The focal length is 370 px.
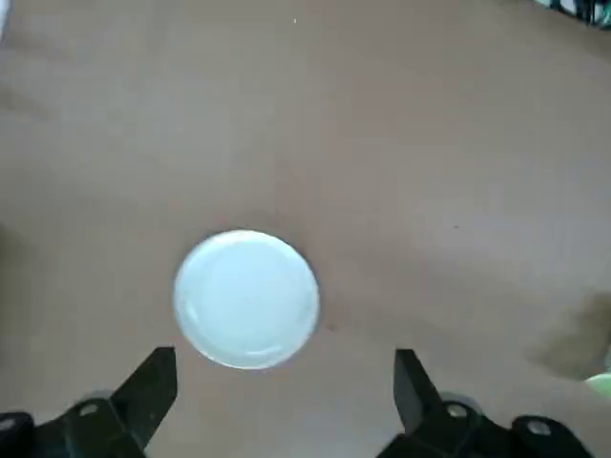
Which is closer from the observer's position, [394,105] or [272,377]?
[394,105]

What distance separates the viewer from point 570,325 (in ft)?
1.679

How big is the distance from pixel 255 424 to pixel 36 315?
1.107ft

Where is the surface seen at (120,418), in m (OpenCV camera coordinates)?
(-0.051, 0.050, 0.100)

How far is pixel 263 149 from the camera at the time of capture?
1.574 feet

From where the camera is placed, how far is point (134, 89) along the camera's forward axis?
469 mm

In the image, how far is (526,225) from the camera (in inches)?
19.48

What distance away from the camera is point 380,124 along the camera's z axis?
0.477 meters

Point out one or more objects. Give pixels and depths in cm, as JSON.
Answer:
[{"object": "larger grey dish", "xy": [246, 299], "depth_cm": 49.2}]

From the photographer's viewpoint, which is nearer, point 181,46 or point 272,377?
point 181,46

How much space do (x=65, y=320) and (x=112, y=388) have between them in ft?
0.380

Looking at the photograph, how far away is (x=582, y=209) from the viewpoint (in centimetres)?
49.3

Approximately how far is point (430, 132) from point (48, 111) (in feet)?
1.617

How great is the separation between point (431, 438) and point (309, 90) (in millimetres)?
453

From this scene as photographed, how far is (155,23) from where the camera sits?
18.12 inches

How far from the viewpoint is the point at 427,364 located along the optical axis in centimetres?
51.6

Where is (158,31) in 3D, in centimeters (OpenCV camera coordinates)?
(-18.6, -25.6, 46.1)
